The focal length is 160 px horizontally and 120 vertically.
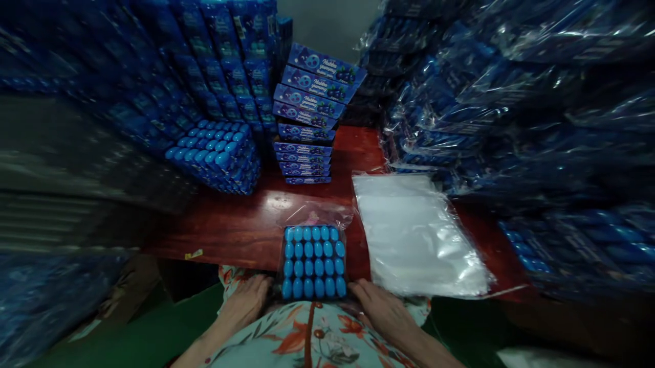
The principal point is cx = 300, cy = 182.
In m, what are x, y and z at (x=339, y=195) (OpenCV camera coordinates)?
(0.119, 0.052, 0.487)

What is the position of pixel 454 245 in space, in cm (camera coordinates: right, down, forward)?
(36.2, 19.6, 37.8)

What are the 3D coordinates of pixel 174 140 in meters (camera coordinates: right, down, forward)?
(-0.255, -0.114, 0.326)

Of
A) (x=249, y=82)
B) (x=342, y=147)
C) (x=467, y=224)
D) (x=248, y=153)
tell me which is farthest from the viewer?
(x=342, y=147)

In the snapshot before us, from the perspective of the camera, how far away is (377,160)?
57.8 cm

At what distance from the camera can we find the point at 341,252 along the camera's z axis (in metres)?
0.328

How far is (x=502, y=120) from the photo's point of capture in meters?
0.299

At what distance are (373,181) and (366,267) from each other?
0.972 ft

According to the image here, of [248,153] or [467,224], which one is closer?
[248,153]

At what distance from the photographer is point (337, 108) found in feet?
0.933

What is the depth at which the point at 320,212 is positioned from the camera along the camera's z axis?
431 millimetres

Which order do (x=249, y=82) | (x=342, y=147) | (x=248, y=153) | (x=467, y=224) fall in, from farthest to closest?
(x=342, y=147), (x=467, y=224), (x=248, y=153), (x=249, y=82)

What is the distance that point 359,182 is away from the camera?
0.487m

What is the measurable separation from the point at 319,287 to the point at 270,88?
496mm

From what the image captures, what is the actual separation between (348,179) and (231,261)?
1.429 feet

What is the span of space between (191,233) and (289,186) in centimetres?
30.9

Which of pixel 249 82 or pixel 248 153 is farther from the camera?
pixel 248 153

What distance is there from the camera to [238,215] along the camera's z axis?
44.6 centimetres

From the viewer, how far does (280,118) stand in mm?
369

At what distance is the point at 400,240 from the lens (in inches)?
15.24

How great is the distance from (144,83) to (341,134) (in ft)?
1.972

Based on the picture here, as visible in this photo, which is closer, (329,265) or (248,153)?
(329,265)

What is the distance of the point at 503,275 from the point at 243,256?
60.4 centimetres
